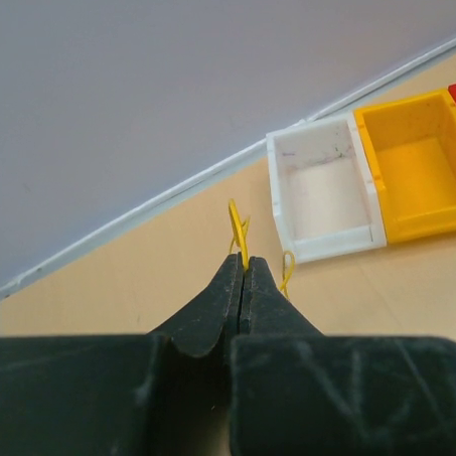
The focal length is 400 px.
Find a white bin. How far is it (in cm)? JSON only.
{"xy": [323, 189], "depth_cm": 55.7}
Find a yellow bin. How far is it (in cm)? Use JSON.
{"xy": [431, 168], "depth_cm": 52.5}
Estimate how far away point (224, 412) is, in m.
0.063
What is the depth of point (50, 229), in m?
0.615
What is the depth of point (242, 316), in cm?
8.8
